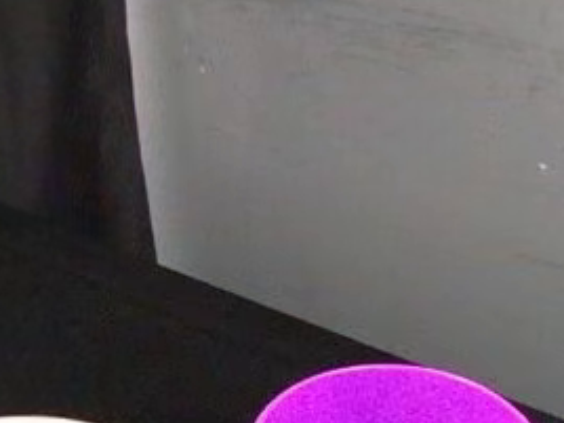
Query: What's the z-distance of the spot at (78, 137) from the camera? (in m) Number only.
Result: 0.928
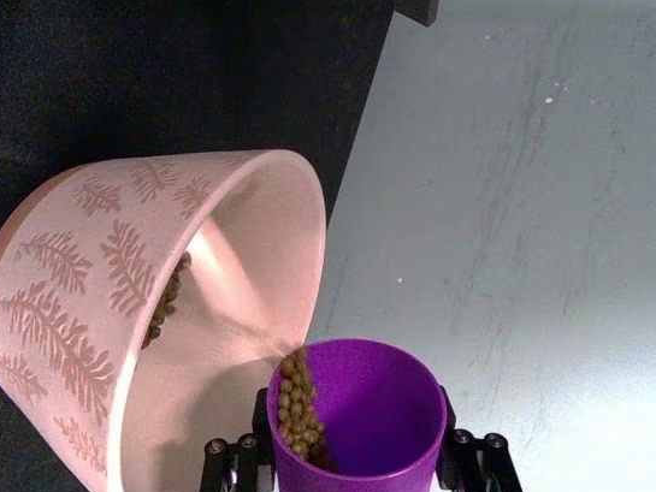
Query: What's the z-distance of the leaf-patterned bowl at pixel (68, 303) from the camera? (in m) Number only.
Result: 0.124
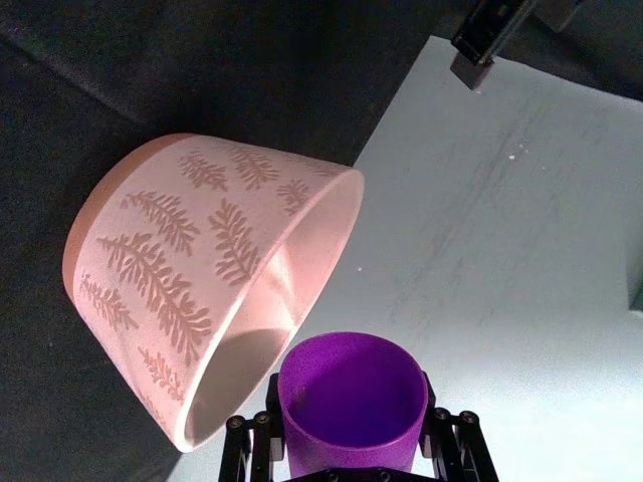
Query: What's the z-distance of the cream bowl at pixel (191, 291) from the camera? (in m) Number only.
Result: 0.118
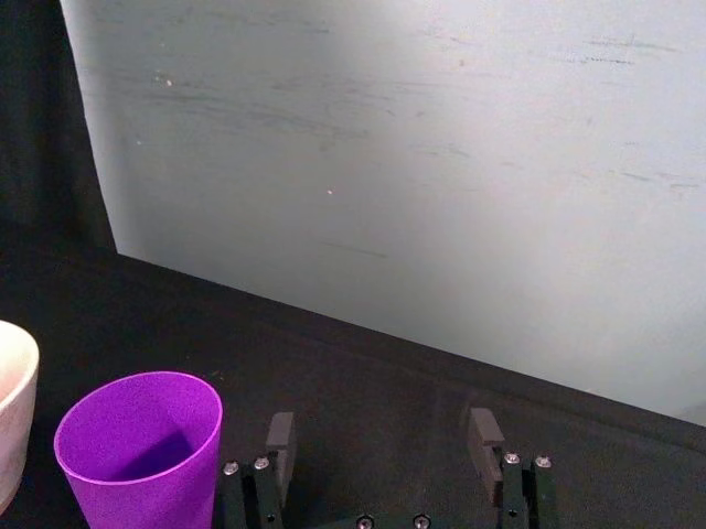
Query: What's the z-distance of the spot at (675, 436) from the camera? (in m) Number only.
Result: 0.313
